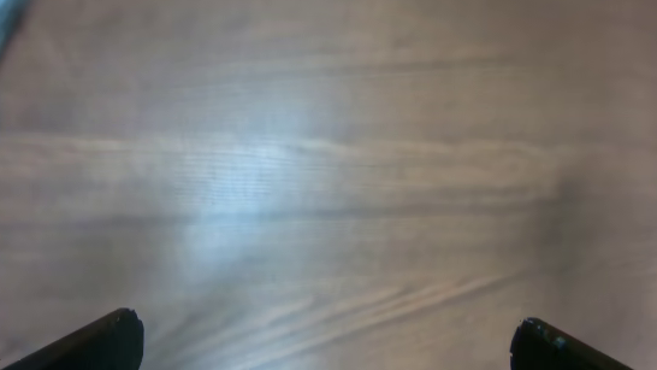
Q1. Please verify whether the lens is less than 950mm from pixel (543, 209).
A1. Yes.

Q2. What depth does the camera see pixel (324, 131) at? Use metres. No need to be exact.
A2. Maybe 0.41m.

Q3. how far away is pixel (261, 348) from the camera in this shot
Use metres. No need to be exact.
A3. The depth is 0.36m.

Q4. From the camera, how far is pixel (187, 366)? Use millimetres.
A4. Roughly 340mm from the viewpoint.

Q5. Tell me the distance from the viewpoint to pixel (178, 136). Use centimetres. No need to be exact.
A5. Pixel (178, 136) sits about 36cm away.

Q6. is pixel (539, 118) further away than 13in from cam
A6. Yes.

